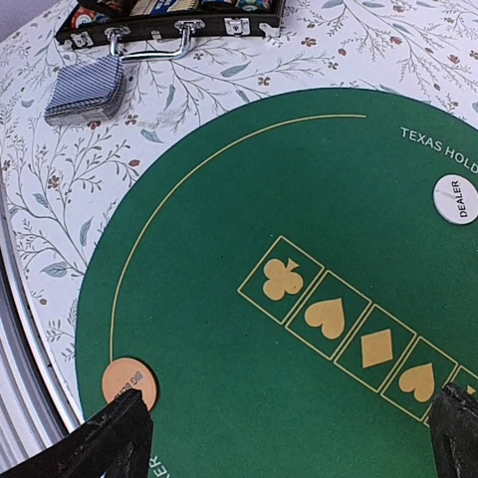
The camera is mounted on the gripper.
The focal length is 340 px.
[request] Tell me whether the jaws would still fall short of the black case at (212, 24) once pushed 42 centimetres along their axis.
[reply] No.
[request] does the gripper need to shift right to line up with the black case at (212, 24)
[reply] No.
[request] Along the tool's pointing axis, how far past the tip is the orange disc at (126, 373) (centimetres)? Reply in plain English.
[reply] Ignoring sideways offset, the orange disc at (126, 373) is ahead of the fingertips along the gripper's axis by 10.2 centimetres.
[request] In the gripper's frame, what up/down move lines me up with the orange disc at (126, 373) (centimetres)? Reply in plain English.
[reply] The up/down offset of the orange disc at (126, 373) from the tool axis, in the gripper's frame, is 10.8 centimetres down.
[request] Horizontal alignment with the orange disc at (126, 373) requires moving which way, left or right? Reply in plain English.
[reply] To reach the orange disc at (126, 373), the hand has to go left.
